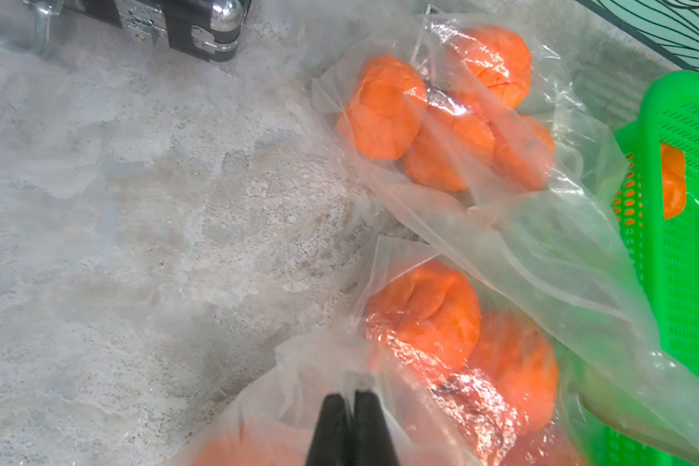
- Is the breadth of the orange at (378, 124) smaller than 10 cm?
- yes
